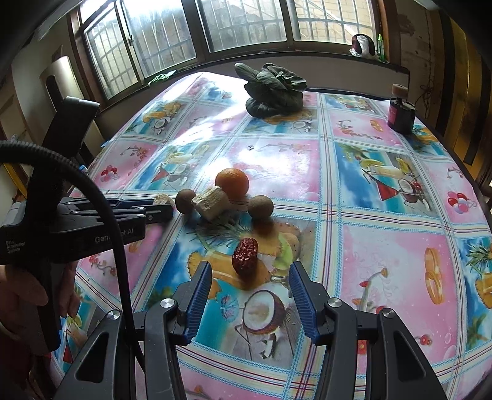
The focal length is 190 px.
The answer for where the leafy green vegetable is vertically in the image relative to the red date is up.
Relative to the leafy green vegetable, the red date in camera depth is closer.
